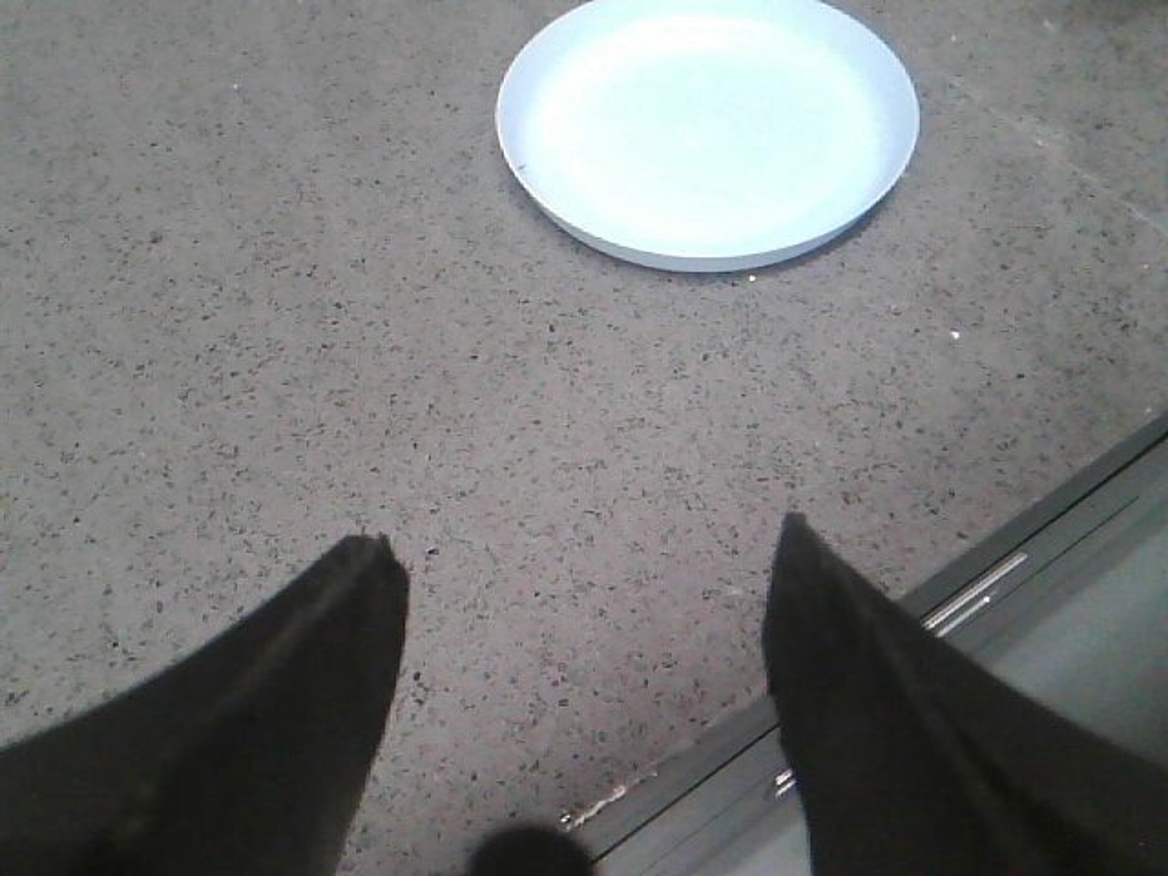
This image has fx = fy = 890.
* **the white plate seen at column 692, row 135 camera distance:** 408 mm
